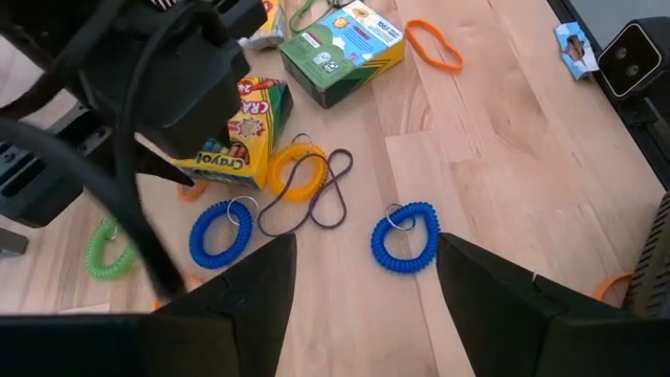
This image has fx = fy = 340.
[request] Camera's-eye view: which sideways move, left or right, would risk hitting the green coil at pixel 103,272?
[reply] left
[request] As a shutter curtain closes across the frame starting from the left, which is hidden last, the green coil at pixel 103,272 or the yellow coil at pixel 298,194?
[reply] the yellow coil
